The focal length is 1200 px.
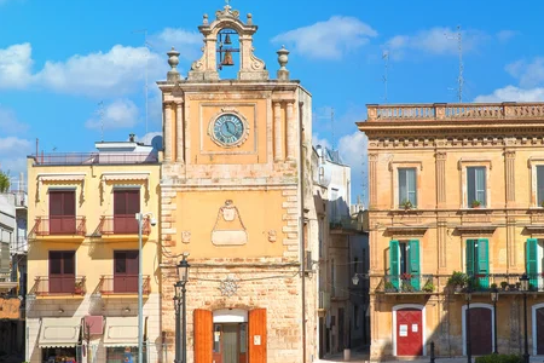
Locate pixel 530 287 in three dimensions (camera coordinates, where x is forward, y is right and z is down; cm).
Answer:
(5757, 1240, 508)

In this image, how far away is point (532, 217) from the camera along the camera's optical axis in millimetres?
58126

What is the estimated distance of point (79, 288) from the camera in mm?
54656

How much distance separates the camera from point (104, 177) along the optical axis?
55.2 meters

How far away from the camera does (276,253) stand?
180 feet

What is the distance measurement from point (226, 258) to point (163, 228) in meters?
3.21

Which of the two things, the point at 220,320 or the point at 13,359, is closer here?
the point at 220,320

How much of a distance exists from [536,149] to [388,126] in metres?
7.29

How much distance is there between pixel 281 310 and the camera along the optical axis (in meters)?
54.5

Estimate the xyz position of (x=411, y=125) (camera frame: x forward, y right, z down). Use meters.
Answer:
(58.48, 6.80, -2.74)

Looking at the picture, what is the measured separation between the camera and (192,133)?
182 feet

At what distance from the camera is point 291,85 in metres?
55.0

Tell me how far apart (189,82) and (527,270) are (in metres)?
18.5

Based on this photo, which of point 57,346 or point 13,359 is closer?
point 57,346

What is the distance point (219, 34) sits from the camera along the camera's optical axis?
55.8 meters

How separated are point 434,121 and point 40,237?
64.1ft

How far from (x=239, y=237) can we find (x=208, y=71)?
775cm

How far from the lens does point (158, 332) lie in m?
55.0

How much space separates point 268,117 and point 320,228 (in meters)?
10.5

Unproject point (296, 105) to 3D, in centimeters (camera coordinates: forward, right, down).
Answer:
(5530, 114, -347)
